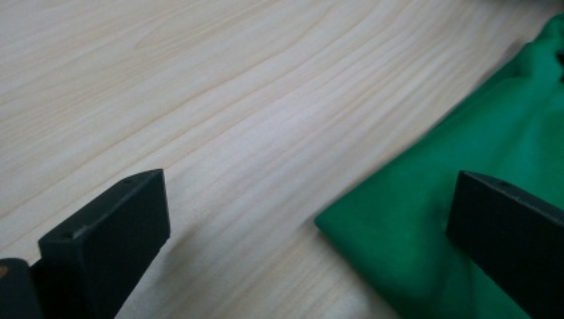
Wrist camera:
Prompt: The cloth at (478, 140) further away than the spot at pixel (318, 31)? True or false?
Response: False.

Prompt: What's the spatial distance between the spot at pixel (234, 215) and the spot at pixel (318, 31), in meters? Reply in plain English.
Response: Straight-line distance, the spot at pixel (234, 215) to the spot at pixel (318, 31): 0.120 m.

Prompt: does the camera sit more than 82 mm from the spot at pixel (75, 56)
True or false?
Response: True.

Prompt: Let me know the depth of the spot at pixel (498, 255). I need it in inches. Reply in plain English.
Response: The spot at pixel (498, 255) appears at a camera distance of 2.8 in.

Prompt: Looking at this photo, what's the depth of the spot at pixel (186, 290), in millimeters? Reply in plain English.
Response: The camera is separated from the spot at pixel (186, 290) by 93 mm.

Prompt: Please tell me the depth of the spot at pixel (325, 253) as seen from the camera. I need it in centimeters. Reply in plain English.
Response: The spot at pixel (325, 253) sits 10.2 cm from the camera.

